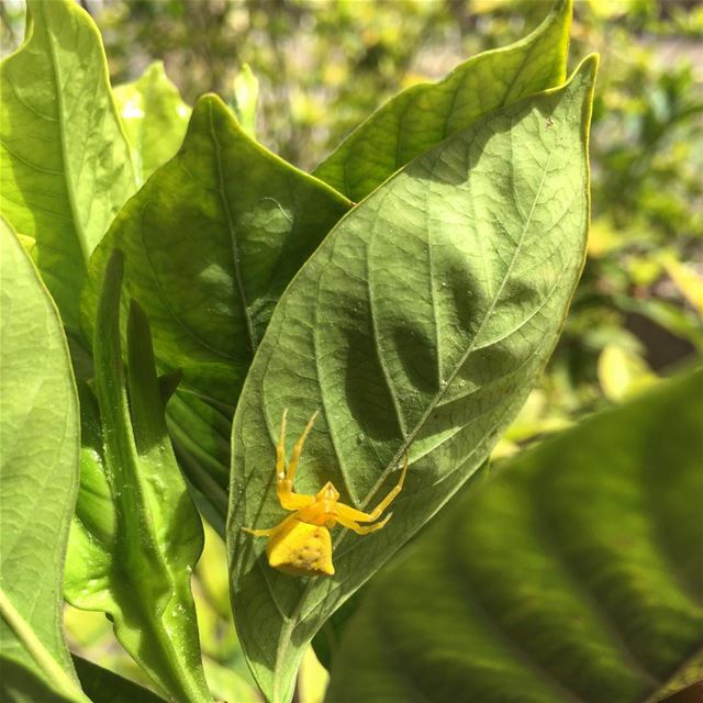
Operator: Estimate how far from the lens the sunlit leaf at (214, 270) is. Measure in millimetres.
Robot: Somewhere near 123 millimetres.
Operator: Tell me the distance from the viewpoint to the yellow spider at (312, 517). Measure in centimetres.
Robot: It's roughly 13.7 centimetres from the lens.
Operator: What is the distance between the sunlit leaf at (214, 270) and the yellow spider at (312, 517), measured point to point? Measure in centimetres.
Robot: Around 3.2 centimetres, point to point.
